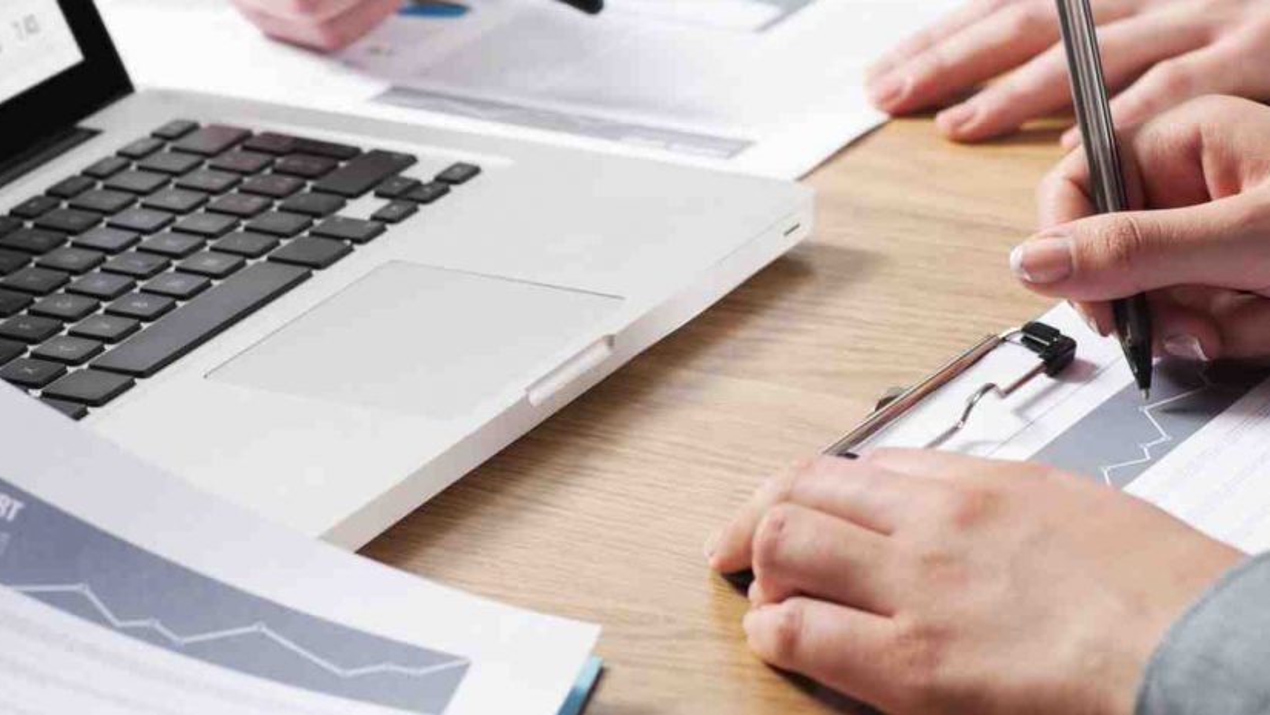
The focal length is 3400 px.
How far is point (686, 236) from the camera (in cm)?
98.7
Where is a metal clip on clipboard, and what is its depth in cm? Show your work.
Location: (947, 374)
Opposite edges: (826, 452), (1070, 337)
Span in the image = sqrt((1070 - 826)^2 + (452 - 337)^2) = 270 px
Real span: about 7.3 cm
Distance from the camera = focal length * real span / span in the image = 3400 * 7.3 / 270 = 91.9 cm
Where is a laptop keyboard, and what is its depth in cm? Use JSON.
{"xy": [136, 262], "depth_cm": 98.9}
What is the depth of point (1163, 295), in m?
0.922
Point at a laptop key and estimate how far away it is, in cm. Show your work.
Location: (202, 320)
Opposite edges: (71, 377), (305, 268)
Span in the image = sqrt((305 - 71)^2 + (377 - 268)^2) = 258 px
Real span: about 7.2 cm
Distance from the camera = focal length * real span / span in the image = 3400 * 7.2 / 258 = 94.9 cm
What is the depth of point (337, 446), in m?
0.873
